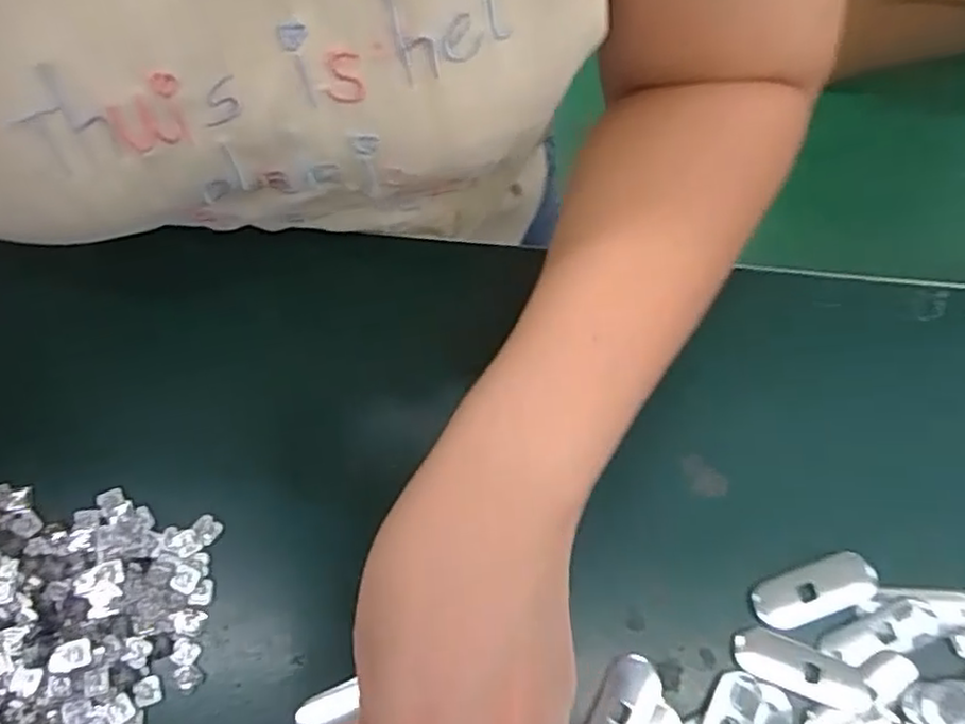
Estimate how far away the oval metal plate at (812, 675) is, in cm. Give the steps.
Edges: (733, 639), (873, 701)
True span ≈ 6.0 cm
Span in pixels = √((873 - 733)² + (701 - 639)²) = 153 px
Focal length ≈ 740 px
Depth = focal length · true span / span in pixels = 740 · 6.0 / 153 = 29.0 cm
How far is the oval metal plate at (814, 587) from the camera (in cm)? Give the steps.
Edges: (753, 611), (875, 573)
True span ≈ 5.2 cm
Span in pixels = √((875 - 753)² + (611 - 573)²) = 128 px
Depth = focal length · true span / span in pixels = 740 · 5.2 / 128 = 30.1 cm
